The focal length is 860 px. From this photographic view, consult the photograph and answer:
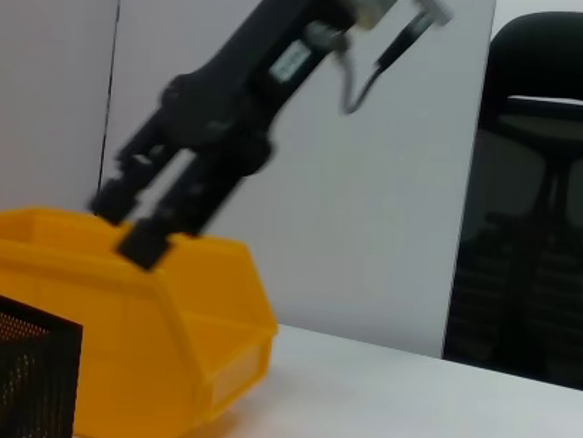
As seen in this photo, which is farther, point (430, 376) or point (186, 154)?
point (186, 154)

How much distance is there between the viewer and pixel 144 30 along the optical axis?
939mm

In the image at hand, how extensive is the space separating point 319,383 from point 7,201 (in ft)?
1.034

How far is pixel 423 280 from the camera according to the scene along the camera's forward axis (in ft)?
2.906

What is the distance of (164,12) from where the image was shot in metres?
0.931

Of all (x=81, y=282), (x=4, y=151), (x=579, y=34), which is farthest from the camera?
(x=579, y=34)

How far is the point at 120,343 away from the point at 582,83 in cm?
151.2

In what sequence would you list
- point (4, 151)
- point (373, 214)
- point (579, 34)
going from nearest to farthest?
point (4, 151) → point (373, 214) → point (579, 34)

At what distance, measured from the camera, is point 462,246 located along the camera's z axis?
6.397ft

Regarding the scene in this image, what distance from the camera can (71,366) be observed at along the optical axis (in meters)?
0.432

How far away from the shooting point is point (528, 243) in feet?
6.168

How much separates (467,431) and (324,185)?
32.6 cm

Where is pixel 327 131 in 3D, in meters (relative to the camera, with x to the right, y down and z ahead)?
(0.038, -0.091, 0.897)

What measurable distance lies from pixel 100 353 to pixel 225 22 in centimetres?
46.7

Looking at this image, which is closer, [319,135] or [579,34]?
[319,135]

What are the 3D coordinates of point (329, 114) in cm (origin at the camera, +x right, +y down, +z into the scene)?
(3.9, -10.9, 89.4)

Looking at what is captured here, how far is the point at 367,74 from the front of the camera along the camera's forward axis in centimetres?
88.0

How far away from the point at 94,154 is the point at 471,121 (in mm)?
403

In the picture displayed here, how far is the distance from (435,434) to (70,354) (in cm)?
32.5

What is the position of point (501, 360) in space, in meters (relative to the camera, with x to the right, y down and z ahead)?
(0.461, 0.311, 1.903)

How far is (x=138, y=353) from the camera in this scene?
1.788ft

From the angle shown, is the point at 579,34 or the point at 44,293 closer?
the point at 44,293

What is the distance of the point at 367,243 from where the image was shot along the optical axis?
0.897 m
